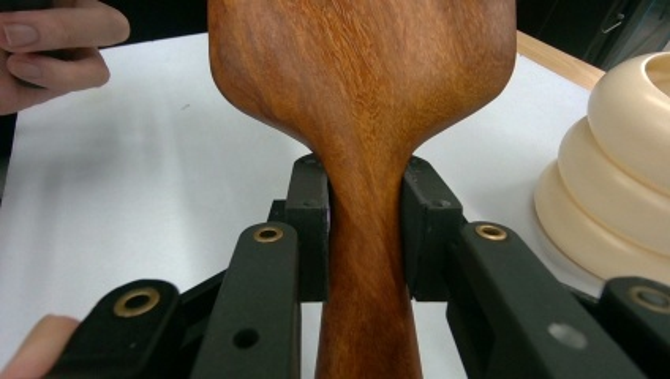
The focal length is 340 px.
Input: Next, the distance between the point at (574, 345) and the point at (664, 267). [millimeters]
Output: 183 mm.
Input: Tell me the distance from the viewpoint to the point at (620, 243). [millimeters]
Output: 176 mm.
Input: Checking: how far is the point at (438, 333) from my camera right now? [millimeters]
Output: 173 mm.
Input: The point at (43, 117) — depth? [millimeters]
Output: 288 mm.
